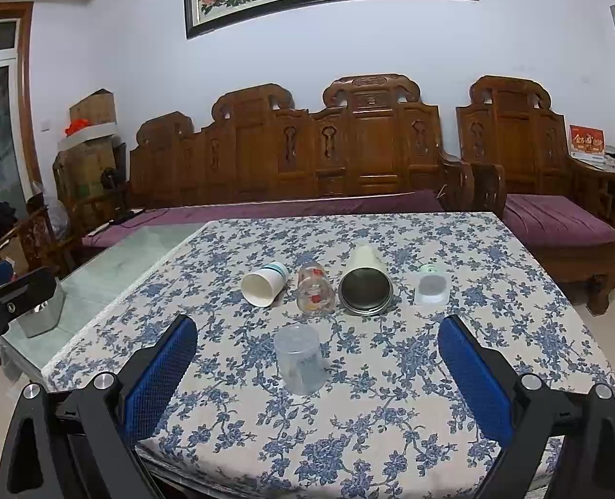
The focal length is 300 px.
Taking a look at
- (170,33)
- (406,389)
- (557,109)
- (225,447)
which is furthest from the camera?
(170,33)

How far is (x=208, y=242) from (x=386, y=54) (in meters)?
1.318

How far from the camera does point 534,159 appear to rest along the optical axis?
1.215 meters

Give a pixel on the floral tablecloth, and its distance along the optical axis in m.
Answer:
(367,402), 0.332 m

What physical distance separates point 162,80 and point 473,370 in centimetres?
226.2

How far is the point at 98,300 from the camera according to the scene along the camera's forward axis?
63.2 cm

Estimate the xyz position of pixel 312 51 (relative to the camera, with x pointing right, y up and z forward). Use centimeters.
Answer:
(2.0, 109.4, 139.2)

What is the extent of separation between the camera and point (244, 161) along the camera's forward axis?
167.3cm

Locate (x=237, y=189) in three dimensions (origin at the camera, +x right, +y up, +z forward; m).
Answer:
(-0.421, 0.357, 1.718)

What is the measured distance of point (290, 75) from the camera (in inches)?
58.13

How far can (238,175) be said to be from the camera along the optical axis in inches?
67.03

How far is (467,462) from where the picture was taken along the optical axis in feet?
0.732

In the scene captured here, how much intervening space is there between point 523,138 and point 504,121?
14.5cm

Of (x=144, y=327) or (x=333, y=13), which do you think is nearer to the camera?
(x=144, y=327)

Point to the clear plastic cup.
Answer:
(299, 359)

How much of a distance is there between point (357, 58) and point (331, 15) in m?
0.306

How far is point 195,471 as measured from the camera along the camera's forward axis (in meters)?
0.270

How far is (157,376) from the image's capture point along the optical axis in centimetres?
8.1

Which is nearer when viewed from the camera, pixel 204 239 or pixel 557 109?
pixel 204 239
